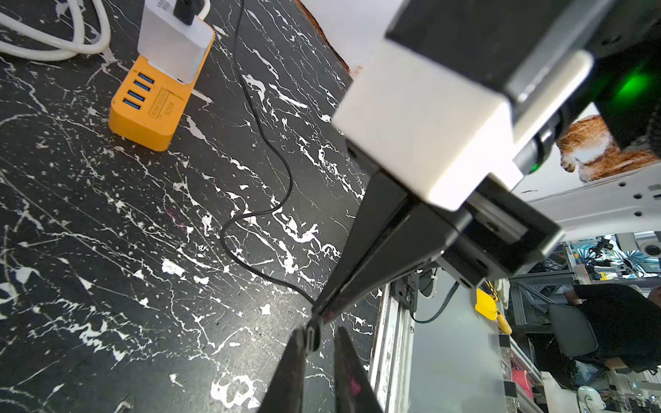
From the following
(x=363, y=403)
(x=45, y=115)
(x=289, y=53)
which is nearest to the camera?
(x=363, y=403)

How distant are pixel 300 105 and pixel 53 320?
1.203ft

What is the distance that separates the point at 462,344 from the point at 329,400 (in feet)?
1.34

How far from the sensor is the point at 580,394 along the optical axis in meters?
0.79

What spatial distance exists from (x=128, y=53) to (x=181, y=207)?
0.528ft

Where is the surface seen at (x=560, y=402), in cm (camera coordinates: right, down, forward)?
(69.8, 55.9, 78.1)

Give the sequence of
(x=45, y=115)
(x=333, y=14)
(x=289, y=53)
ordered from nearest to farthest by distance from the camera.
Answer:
(x=45, y=115) → (x=289, y=53) → (x=333, y=14)

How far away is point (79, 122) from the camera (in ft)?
0.66

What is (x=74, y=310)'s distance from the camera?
17.1cm

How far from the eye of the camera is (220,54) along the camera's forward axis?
1.058ft

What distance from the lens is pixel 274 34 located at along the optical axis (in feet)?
1.35

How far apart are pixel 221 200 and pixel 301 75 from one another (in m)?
0.28

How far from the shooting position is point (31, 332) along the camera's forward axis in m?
0.15

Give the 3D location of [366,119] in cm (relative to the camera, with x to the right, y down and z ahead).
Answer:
(0.7, -1.7, 5.1)

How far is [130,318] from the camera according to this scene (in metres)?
0.19

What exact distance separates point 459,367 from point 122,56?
2.386ft

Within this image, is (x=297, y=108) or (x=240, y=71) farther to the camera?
(x=297, y=108)

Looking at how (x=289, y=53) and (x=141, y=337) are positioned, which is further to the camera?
(x=289, y=53)

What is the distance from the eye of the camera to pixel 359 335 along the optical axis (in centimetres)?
35.7

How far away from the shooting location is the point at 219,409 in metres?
0.22

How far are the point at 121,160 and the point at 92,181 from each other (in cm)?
2.8

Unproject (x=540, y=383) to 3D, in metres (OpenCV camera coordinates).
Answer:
(0.667, 0.528, 0.814)

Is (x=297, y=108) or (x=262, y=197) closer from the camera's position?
(x=262, y=197)
